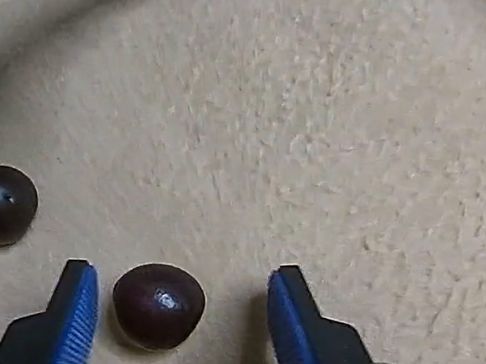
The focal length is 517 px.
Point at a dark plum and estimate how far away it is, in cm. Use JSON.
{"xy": [157, 306], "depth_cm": 12.4}
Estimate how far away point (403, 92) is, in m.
0.14
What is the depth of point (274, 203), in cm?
14.0
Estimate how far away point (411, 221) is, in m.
0.13
